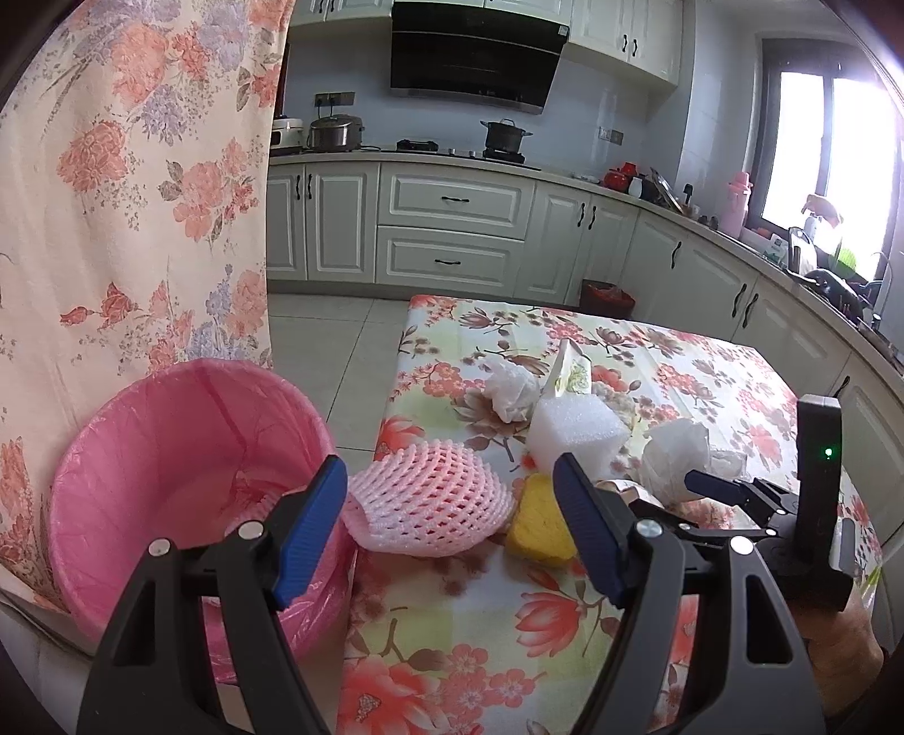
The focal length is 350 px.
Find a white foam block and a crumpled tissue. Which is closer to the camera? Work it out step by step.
White foam block: pixel (577, 430), depth: about 25.5 cm
Crumpled tissue: pixel (512, 390), depth: about 32.3 cm
Compare the depths: 25.5 < 32.3
Closer to the camera: white foam block
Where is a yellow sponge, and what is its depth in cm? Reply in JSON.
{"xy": [537, 521], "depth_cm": 22.3}
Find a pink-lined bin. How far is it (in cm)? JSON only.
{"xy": [186, 464], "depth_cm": 26.8}
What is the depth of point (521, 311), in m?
0.540
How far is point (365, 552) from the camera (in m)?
0.221
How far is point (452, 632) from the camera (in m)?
0.180
